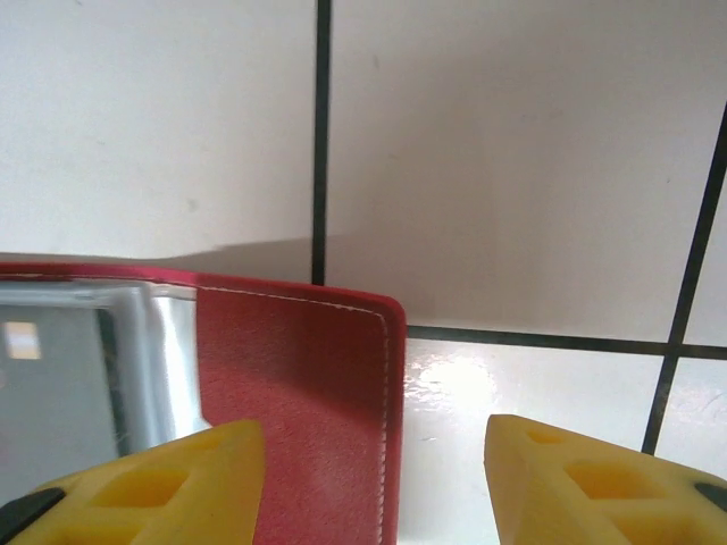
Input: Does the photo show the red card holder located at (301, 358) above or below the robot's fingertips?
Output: above
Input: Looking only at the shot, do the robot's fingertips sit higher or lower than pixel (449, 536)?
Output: higher
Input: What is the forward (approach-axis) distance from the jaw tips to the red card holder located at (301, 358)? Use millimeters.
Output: 34
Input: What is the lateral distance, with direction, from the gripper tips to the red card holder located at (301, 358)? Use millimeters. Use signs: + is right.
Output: -19
